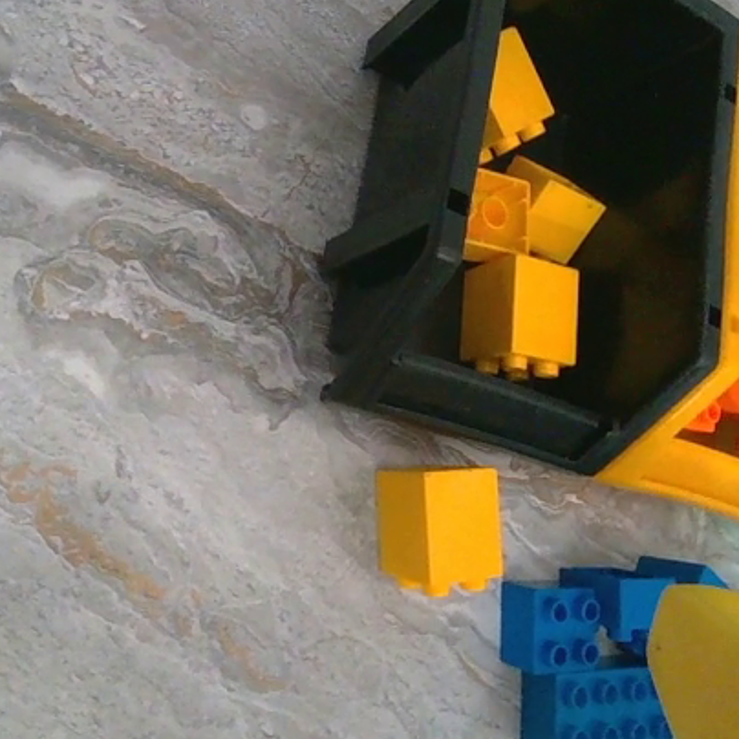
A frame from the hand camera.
Which way must the yellow lego seen at (438, 514) move to reach the adjacent blue brick seen at (604, 710), left or right? Return JSON.
Answer: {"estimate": "right"}
I need the black container seen at (635, 57) at the yellow lego seen at (438, 514). Do I move it left or right in the picture? Return JSON.
Answer: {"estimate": "left"}
To head to the adjacent blue brick seen at (604, 710), should the yellow lego seen at (438, 514) move down or up in the image? Return JSON.
Answer: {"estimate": "down"}
The black container seen at (635, 57) doesn't move. Which direction in the frame, up or down, does the yellow lego seen at (438, 514) have to travel to reach it? Return JSON.
Answer: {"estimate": "up"}
Moving 24 centimeters along the pointing direction, do the gripper's fingertips overshoot the yellow lego seen at (438, 514)? Return JSON.
Answer: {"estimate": true}
